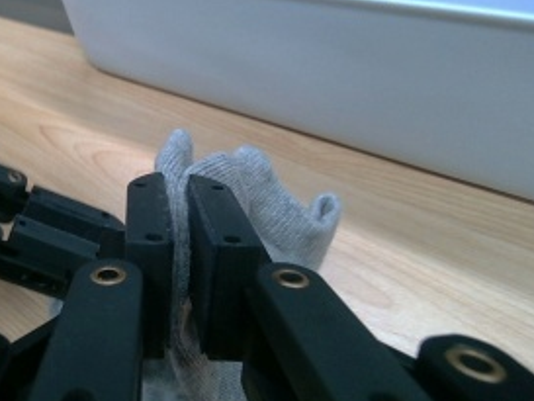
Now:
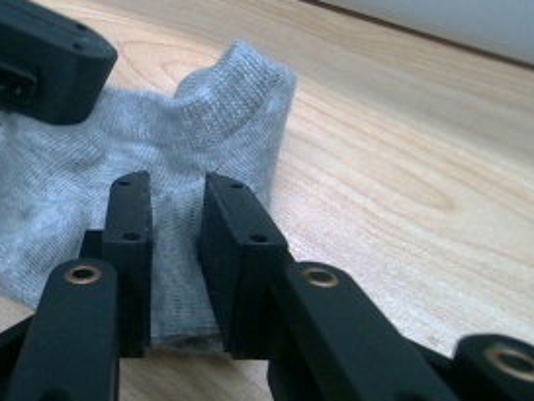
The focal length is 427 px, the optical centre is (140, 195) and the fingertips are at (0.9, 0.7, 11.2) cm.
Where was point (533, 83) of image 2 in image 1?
[458, 193]
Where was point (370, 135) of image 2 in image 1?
[331, 247]
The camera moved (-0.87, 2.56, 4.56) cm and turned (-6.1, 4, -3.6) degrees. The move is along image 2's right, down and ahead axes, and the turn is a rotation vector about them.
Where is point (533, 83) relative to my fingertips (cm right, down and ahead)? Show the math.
Same point in image 1: (458, 193)
Lens distortion: small
Corrected for the turn = (458, 193) rotated by (6.1, -4, 3.6) degrees = (416, 167)
Shift in x = 416 − 533 = -117 px
Pixels from centre = 416 − 140 = 276 px
Depth = (focal length × move right − pixels from centre × move ahead) ÷ shift = (427 × (-0.87) − 276 × 4.56) ÷ (-117) = (-371.49 − 1258.56) ÷ (-117) = -1630.05 ÷ (-117) = 13.9 cm
Right of the camera = (x − centre x) × depth ÷ focal length = (533 − 140) × 13.9 ÷ 427 = 12.8 cm
Down from the camera = (y − centre y) × depth ÷ focal length = (83 − 195) × 13.9 ÷ 427 = -3.6 cm
Offset = (right, down, depth) − fingertips = (12.8, -3.6, 13.9) − (0.9, 0.7, 11.2) = (11.9, -4.3, 2.7) cm
Between the fingers? no
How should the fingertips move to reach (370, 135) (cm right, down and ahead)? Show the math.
Same point in image 1: (331, 247)
Lens distortion: small
Corrected for the turn = (331, 247) rotated by (6.1, -4, 3.6) degrees = (293, 211)
Shift in x = 293 − 370 = -77 px
Pixels from centre = 293 − 140 = 153 px
Depth = (focal length × move right − pixels from centre × move ahead) ÷ shift = (427 × (-0.87) − 153 × 4.56) ÷ (-77) = (-371.49 − 697.68) ÷ (-77) = -1069.17 ÷ (-77) = 13.9 cm
Right of the camera = (x − centre x) × depth ÷ focal length = (370 − 140) × 13.9 ÷ 427 = 7.5 cm
Down from the camera = (y − centre y) × depth ÷ focal length = (135 − 195) × 13.9 ÷ 427 = -2.0 cm
Offset = (right, down, depth) − fingertips = (7.5, -2.0, 13.9) − (0.9, 0.7, 11.2) = (6.6, -2.7, 2.7) cm
Between the fingers? no
